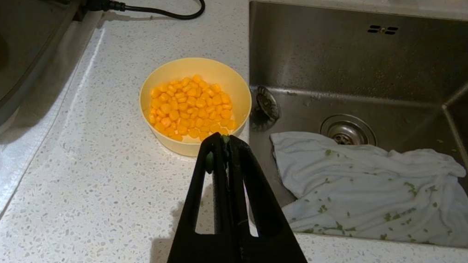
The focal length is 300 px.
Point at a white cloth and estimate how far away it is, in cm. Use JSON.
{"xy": [375, 194], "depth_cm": 54.1}
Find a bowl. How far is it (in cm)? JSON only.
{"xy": [215, 72], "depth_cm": 34.2}
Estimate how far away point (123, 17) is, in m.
0.470
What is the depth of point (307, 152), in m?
0.573
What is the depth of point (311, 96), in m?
0.648
